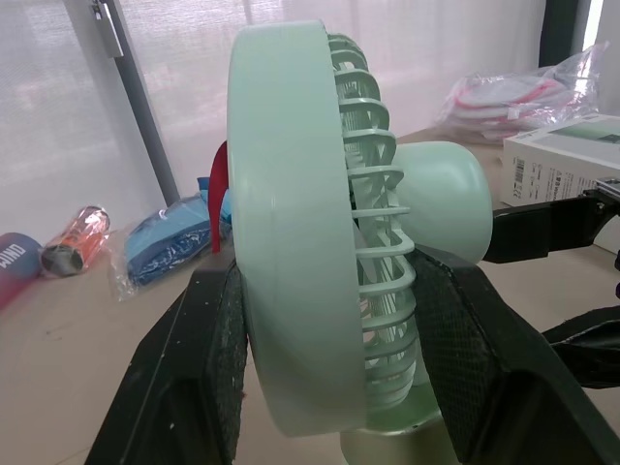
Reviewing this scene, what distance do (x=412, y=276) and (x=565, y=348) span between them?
56 millimetres

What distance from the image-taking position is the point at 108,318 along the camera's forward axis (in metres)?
0.393

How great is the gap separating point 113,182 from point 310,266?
0.694 meters

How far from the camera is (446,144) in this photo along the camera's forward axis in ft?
0.442

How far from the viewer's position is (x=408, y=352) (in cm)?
9.4

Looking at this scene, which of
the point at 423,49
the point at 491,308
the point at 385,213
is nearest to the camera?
the point at 491,308

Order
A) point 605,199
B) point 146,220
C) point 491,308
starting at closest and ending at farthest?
point 491,308 → point 605,199 → point 146,220

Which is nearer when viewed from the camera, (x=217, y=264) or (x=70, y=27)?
(x=217, y=264)

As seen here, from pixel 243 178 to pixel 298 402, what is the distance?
53 millimetres

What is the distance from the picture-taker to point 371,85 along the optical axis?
10.7 centimetres

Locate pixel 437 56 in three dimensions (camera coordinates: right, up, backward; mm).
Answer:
(303, 416, -900)

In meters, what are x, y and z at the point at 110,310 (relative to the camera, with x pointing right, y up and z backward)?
(-0.214, -0.085, -0.404)

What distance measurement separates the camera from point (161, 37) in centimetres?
63.3

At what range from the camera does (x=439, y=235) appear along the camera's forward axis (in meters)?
0.123

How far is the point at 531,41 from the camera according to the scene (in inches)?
40.48

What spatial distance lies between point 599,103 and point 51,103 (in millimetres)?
890

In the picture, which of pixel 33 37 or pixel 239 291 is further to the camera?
pixel 33 37

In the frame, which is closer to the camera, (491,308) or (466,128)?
(491,308)

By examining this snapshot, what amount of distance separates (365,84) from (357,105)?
0.046ft

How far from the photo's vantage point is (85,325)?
0.386 meters

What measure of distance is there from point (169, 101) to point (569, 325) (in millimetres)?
701

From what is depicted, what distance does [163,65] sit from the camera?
65.0 cm

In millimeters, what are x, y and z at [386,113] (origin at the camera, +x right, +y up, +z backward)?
(20, 31, -100)
